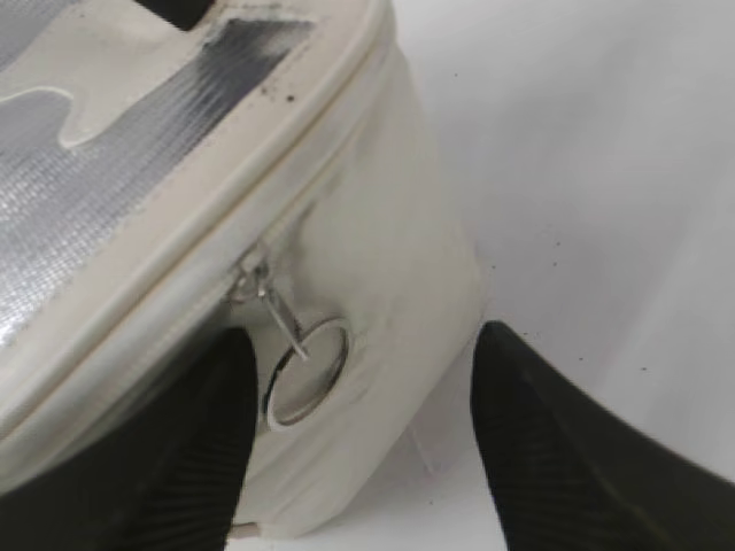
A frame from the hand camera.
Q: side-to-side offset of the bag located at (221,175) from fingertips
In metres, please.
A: 0.024 metres left
